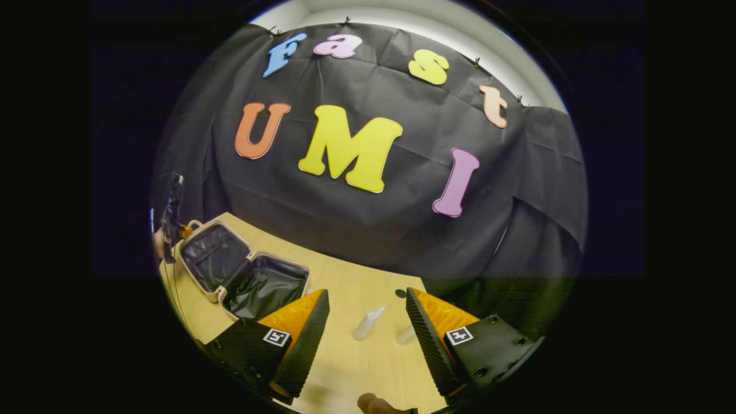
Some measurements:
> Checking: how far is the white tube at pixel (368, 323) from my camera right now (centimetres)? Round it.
39cm
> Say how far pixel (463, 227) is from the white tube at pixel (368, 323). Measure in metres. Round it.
0.65m
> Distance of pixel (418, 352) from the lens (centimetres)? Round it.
45cm
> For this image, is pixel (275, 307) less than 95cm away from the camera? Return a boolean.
true
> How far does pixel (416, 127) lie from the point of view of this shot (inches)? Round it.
25in
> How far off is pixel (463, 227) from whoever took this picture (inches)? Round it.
31in
